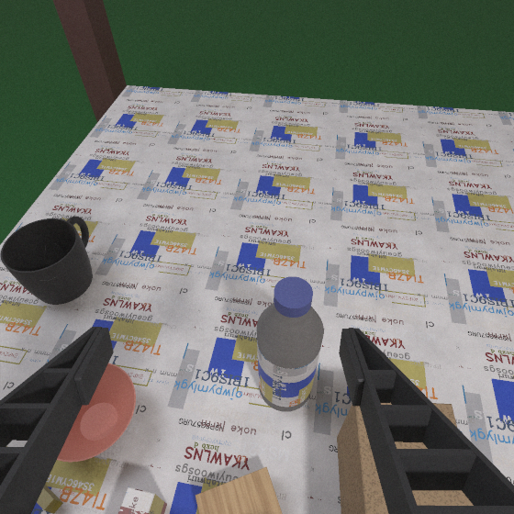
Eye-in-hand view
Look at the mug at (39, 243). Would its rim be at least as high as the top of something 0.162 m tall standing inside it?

nope

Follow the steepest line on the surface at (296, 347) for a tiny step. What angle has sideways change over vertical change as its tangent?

~24 deg

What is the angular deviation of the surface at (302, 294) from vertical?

~90 deg

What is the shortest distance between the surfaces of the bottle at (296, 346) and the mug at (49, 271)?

~0.257 m

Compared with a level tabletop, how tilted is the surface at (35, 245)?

~86 deg

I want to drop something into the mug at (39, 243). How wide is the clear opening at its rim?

~0.085 m

